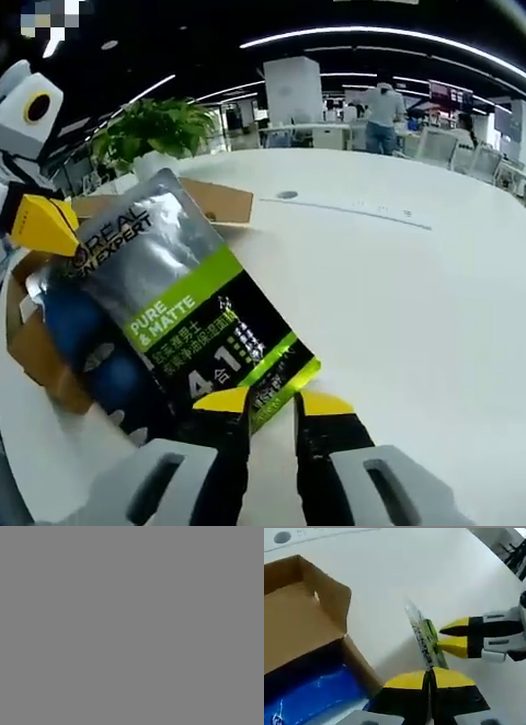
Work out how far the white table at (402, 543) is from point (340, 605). 30.7 centimeters.
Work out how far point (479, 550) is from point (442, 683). 59.4 centimeters.
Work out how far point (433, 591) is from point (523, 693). 30.1 centimeters.
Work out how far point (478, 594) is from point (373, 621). 27.8 centimeters.
